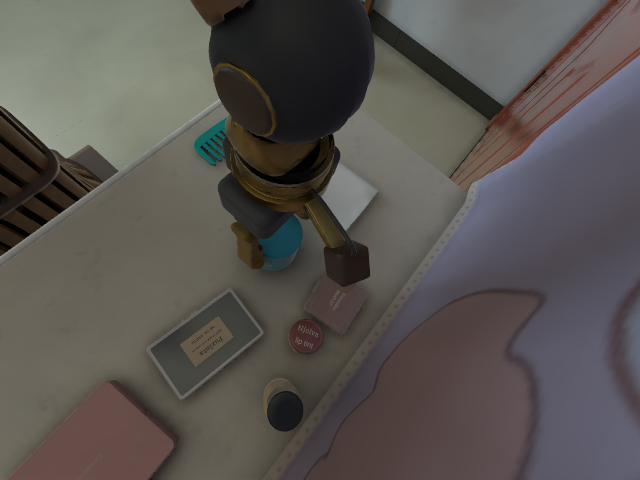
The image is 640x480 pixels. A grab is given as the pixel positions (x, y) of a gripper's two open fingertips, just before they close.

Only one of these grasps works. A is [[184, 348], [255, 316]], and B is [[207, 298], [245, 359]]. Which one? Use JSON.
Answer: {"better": "B", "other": "finger_hits_object"}

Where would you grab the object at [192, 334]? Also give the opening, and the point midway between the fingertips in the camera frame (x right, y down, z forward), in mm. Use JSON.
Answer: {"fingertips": [[185, 307], [232, 375]], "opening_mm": 89, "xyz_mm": [-119, 108, 347]}

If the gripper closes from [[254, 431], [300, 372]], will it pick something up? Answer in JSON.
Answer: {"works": true}

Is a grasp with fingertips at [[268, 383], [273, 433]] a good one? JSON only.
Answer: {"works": true}

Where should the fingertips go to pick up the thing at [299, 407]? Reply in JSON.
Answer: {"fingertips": [[262, 432], [299, 378]]}

